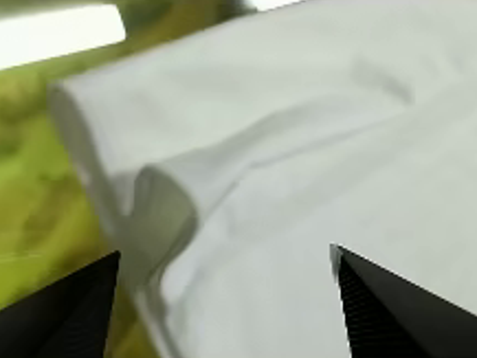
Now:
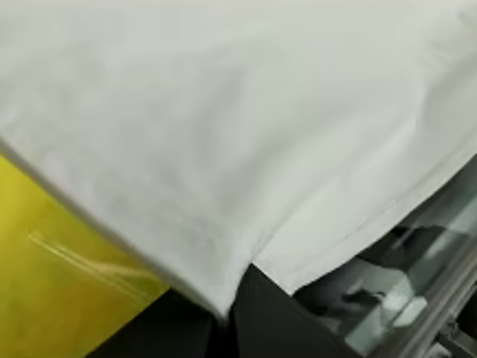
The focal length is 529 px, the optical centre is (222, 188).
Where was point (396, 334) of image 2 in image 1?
out of view
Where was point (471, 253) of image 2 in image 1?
out of view
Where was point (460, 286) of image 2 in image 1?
out of view
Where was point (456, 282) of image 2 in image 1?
out of view
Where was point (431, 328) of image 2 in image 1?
out of view
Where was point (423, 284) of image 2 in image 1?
out of view
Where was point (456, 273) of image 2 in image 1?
out of view
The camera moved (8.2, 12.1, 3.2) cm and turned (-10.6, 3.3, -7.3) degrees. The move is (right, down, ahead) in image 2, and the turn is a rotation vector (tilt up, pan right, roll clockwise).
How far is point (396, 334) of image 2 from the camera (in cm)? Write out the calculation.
Same point in image 1: out of view, so can't triangulate
Depth ≈ 58.6 cm
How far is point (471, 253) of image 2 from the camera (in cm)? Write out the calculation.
Same point in image 1: out of view, so can't triangulate
Depth ≈ 70.0 cm
